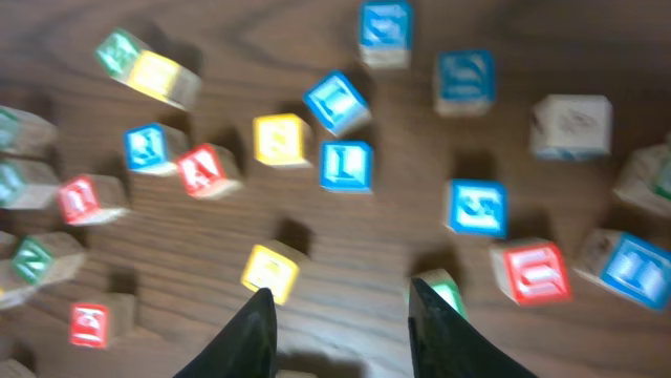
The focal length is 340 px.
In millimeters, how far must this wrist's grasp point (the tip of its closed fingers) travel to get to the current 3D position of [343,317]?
160

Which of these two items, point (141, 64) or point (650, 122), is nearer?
point (650, 122)

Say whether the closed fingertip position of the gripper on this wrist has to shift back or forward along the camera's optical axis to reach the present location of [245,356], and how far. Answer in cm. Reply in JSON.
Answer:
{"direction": "back", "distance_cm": 2.3}

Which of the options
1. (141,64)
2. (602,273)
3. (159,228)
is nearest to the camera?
(602,273)

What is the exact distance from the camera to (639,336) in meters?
0.209

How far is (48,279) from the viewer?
0.870 ft

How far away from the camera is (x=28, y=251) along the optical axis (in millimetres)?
261

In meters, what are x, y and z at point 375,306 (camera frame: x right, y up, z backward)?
(0.031, -0.084, -0.240)

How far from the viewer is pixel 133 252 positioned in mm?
278

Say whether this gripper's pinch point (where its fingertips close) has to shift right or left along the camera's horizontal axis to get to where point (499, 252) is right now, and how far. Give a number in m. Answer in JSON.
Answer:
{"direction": "right", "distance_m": 0.103}

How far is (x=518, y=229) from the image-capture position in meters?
0.225

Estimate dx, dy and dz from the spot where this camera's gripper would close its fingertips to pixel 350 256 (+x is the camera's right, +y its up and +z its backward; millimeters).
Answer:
(13, -15, -150)

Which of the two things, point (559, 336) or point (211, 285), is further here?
point (211, 285)

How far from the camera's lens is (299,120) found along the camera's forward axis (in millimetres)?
227

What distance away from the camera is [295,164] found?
24.4 cm

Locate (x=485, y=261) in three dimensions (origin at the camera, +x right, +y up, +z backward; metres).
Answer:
(0.103, -0.050, -0.227)

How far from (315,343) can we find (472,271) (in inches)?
4.82

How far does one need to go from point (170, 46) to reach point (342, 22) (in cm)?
14.5

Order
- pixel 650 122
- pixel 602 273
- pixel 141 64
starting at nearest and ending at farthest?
pixel 602 273 → pixel 650 122 → pixel 141 64

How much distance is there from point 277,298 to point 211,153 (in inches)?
4.26

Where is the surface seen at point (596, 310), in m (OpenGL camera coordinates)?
(0.167, -0.078, -0.214)

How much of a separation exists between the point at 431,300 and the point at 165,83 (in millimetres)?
242

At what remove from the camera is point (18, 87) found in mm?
311

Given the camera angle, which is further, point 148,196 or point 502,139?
point 148,196

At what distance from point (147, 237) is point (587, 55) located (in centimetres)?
34.9

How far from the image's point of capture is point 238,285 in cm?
26.0

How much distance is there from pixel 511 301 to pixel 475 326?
1.11 inches
